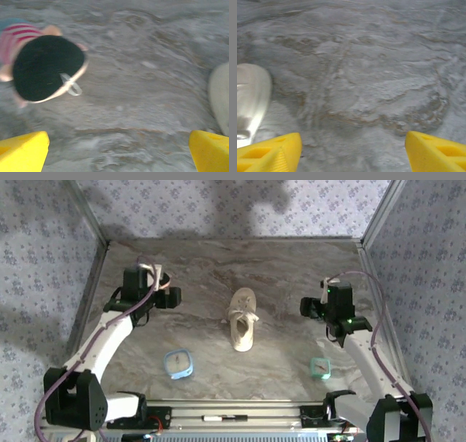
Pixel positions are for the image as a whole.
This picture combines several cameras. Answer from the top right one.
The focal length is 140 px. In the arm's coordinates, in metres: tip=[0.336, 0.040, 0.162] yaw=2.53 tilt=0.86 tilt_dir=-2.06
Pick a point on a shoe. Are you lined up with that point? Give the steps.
Shoe: at (251, 97)
Where the gripper would land if lowered straight down: (366, 143)
Offset right in the image ≈ -0.190 m
Offset up in the image ≈ 0.076 m
Image right, in the arm's axes = (cos(yaw), sin(yaw)) = (cos(2.53), sin(2.53)) = (-0.819, 0.574)
Image up, in the arm's axes = (-sin(yaw), cos(yaw)) = (-0.574, -0.819)
Move = offset right · image right + offset up · image up = -0.190 · (-0.819, 0.574) + 0.076 · (-0.574, -0.819) = (0.112, -0.171) m
Goal = tip + move = (0.336, 0.040) + (0.112, -0.171) = (0.448, -0.131) m
Length of the move = √(0.112² + (-0.171)²) = 0.204 m
Lined up (within 0.02 m)? 0.204 ≥ 0.02, so no
